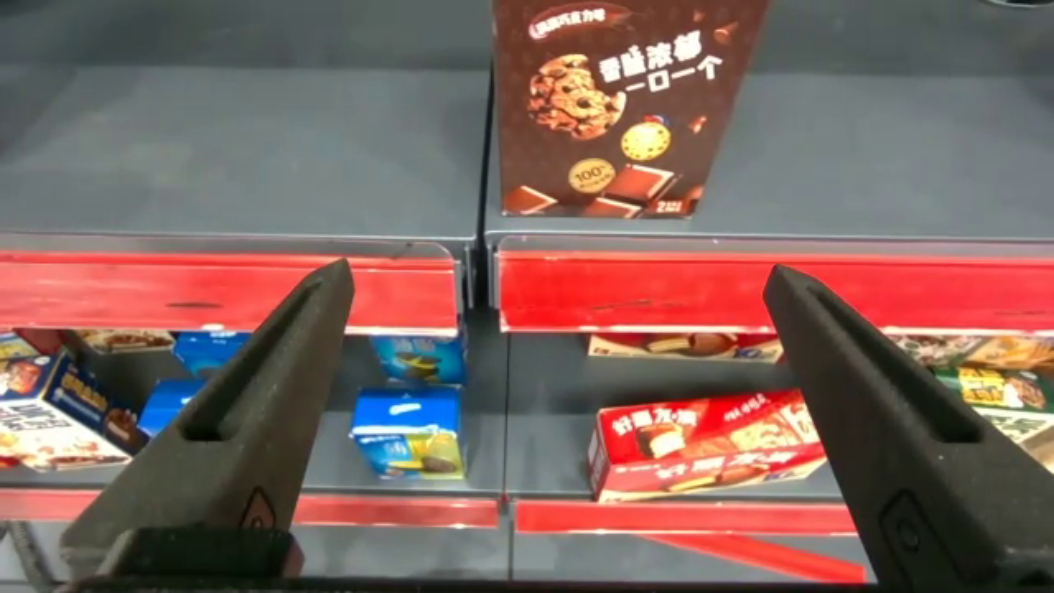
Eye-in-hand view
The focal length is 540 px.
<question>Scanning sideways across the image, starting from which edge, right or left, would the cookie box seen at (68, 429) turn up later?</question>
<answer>Right.</answer>
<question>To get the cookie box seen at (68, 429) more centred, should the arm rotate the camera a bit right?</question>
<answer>No.</answer>
